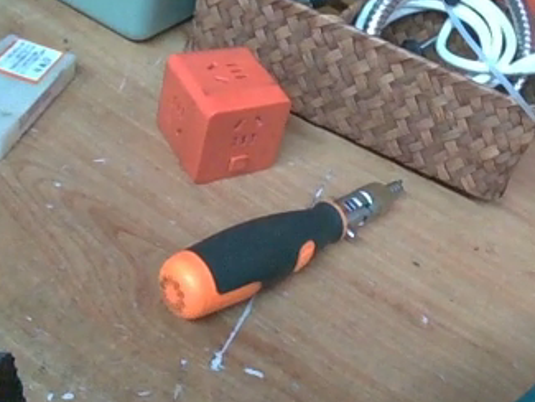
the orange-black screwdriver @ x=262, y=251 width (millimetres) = 34
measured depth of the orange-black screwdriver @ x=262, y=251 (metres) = 0.331
